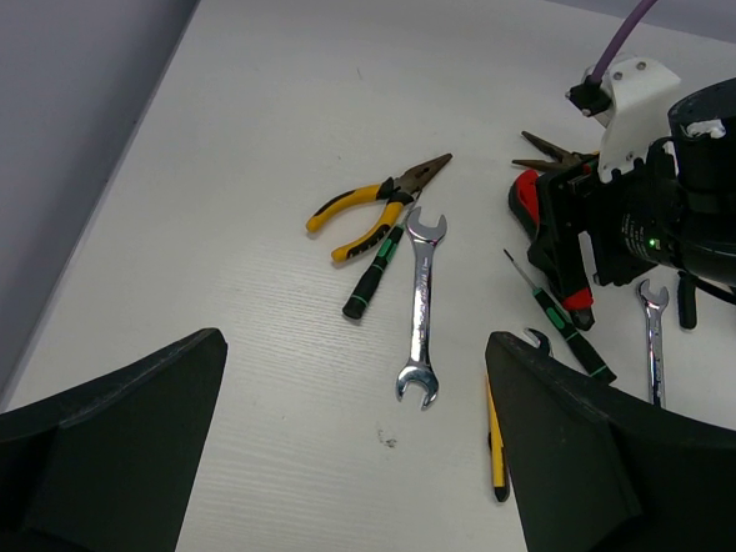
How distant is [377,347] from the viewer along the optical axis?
0.400 meters

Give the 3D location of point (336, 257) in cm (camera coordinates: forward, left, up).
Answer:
(41.9, 2.7, 1.5)

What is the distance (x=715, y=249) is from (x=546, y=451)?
224 millimetres

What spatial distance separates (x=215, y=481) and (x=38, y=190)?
0.276 metres

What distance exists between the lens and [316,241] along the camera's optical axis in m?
0.435

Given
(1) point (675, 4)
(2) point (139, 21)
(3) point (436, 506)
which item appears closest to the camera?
(3) point (436, 506)

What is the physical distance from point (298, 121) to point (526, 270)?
0.264 metres

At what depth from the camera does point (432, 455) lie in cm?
36.9

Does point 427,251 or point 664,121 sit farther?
point 427,251

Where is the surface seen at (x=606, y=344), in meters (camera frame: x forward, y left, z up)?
(0.420, -0.208, -0.059)

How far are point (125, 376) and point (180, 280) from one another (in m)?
0.325

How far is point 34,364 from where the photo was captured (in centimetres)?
37.2

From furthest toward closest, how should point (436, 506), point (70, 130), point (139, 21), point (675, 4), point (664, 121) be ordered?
point (675, 4) → point (139, 21) → point (70, 130) → point (436, 506) → point (664, 121)

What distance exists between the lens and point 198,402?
0.418 feet

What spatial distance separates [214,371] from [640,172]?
0.304 metres

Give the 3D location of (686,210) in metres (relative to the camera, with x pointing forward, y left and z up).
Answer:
(0.272, -0.180, 0.037)

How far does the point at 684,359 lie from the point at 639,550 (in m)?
0.428

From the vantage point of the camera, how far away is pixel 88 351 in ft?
1.242

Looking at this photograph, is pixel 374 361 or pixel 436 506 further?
pixel 374 361

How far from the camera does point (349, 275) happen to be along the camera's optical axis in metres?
0.424

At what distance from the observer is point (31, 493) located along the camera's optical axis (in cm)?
6.6

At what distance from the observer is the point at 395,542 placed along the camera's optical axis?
34.2cm
